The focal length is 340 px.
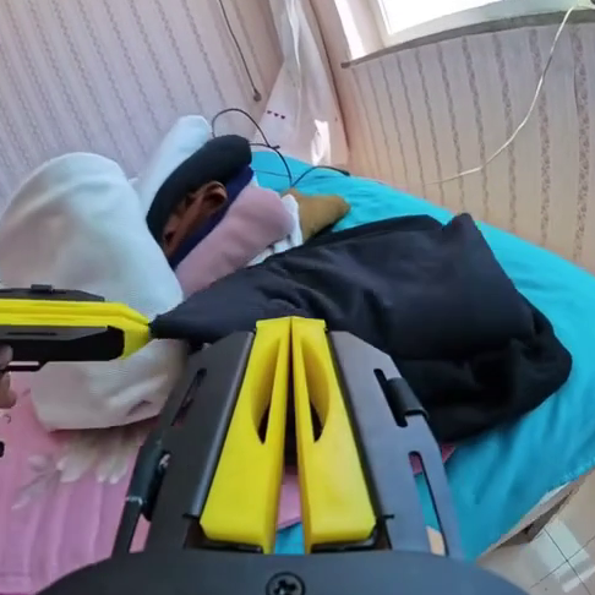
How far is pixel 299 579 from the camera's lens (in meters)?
0.043

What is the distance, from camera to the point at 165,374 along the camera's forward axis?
0.310 metres

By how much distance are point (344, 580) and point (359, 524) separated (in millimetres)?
15

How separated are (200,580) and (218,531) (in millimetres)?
14

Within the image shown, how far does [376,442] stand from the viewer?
72 millimetres

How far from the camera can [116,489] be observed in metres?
0.274

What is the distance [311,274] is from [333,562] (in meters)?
0.286

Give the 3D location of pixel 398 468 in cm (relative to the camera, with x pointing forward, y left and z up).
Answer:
(6.6, -2.2, -3.6)

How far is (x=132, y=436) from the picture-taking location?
319 millimetres

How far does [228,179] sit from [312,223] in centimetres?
16.4

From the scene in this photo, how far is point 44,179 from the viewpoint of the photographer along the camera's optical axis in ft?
1.003

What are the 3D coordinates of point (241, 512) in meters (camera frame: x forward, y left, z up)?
(0.059, 0.011, -0.042)

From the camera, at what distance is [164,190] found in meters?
0.478

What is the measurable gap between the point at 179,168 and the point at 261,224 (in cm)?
15.7

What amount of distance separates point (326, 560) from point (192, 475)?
0.110 feet

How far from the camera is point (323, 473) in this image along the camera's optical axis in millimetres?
66

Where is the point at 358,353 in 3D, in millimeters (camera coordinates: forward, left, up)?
(99, -18, -16)

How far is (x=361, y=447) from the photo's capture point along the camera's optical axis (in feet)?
0.235
